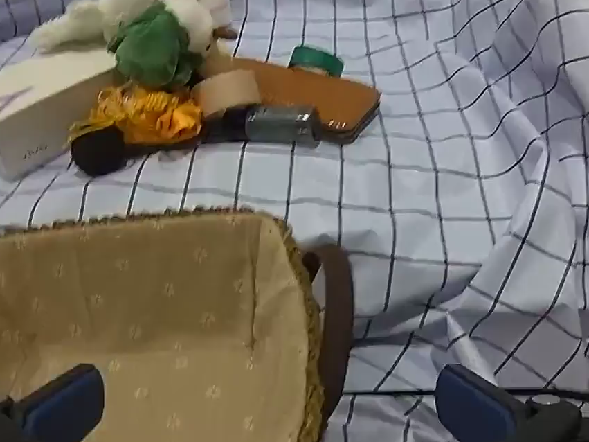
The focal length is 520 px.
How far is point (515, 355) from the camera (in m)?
0.307
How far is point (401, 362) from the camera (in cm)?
33.8
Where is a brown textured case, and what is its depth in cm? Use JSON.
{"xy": [343, 104], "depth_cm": 40.3}
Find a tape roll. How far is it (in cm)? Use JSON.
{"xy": [304, 57], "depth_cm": 43.7}
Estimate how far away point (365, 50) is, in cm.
51.8
